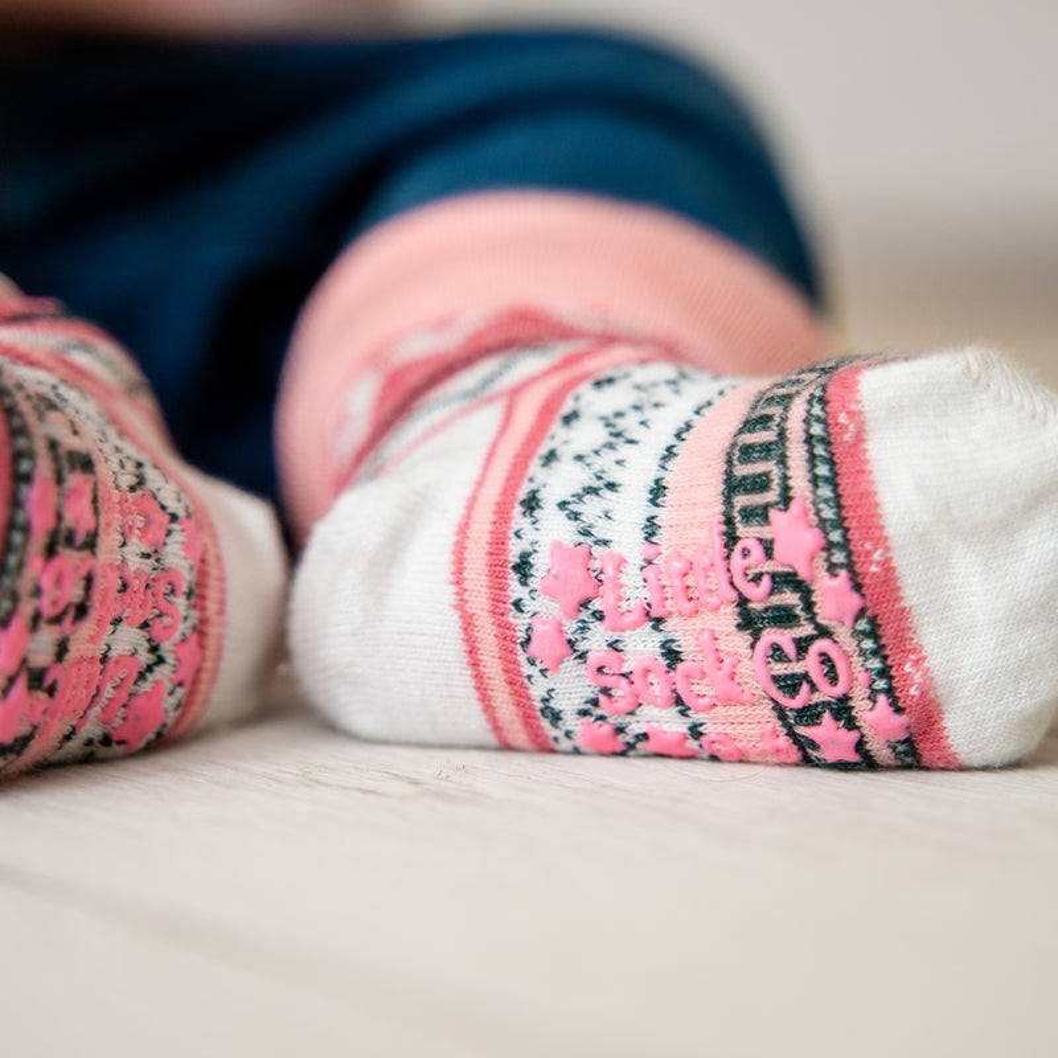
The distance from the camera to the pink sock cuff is 196 mm.
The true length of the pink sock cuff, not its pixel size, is 63 mm.
